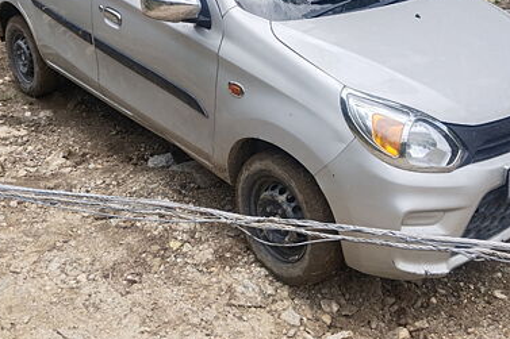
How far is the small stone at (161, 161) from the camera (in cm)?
444.1
